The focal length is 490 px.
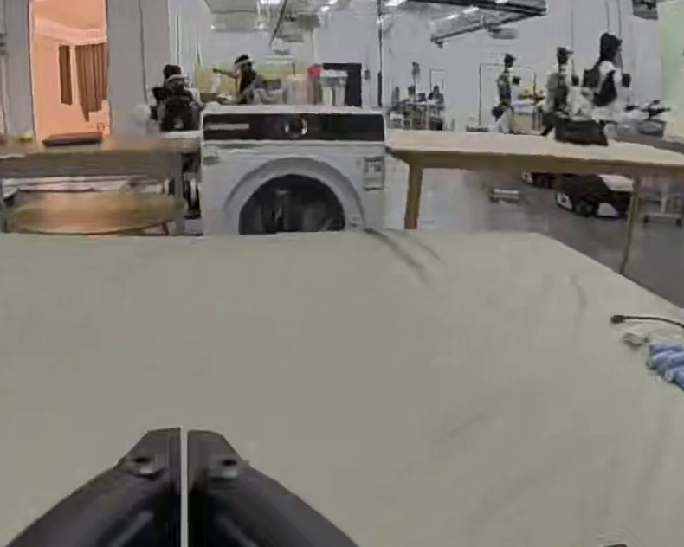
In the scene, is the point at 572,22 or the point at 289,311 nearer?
the point at 289,311

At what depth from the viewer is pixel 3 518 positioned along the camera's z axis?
0.300m

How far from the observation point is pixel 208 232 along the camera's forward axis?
1528mm

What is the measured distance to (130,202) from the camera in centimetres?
190.1

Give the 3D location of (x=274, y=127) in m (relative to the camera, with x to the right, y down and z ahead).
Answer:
(-0.191, -0.439, 1.437)

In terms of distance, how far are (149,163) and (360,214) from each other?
28.56 inches

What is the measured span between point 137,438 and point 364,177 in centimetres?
123.6

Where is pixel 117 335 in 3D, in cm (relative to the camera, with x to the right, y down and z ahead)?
(-30.0, 9.0, 61.9)

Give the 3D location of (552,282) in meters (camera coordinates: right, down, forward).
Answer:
(0.417, 0.025, 0.935)

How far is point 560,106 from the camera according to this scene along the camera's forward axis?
496.1 cm

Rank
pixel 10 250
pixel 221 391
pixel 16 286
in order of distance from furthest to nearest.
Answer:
pixel 10 250
pixel 16 286
pixel 221 391

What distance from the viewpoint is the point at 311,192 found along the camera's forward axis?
1.568 metres

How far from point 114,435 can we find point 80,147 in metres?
1.353

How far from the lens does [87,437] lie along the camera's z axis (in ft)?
1.371

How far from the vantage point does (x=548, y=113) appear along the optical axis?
16.711 feet

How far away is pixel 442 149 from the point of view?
1553mm

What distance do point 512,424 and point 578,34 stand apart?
641.8cm

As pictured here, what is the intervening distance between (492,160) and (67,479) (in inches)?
59.48

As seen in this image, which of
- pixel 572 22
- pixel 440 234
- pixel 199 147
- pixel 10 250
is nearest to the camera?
pixel 10 250

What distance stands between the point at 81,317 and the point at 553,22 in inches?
263.90

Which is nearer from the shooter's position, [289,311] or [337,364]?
[337,364]

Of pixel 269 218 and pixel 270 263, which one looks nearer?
pixel 270 263

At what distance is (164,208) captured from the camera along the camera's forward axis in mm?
1865
